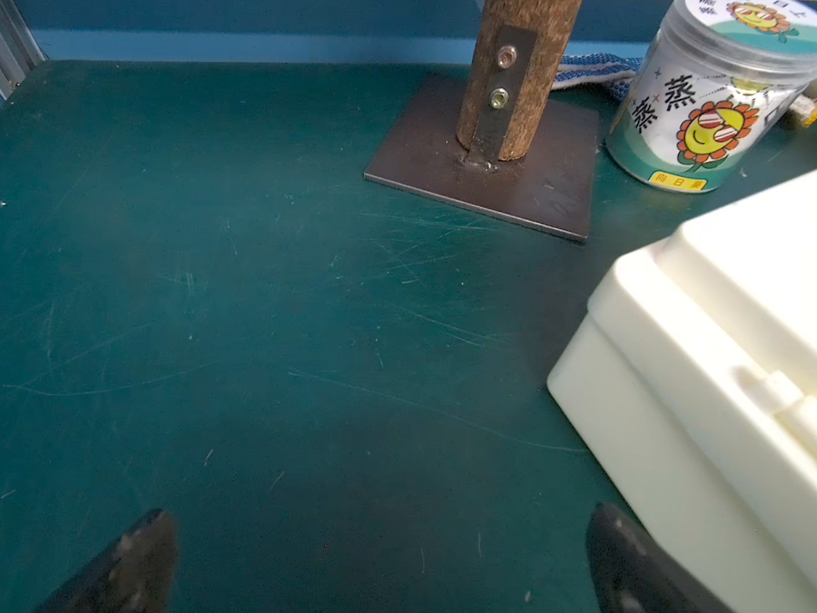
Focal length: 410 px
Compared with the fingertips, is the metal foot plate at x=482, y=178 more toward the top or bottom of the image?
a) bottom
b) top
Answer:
b
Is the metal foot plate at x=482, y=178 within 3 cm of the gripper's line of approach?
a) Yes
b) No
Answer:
b
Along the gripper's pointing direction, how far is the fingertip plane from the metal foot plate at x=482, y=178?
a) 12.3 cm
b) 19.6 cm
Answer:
b
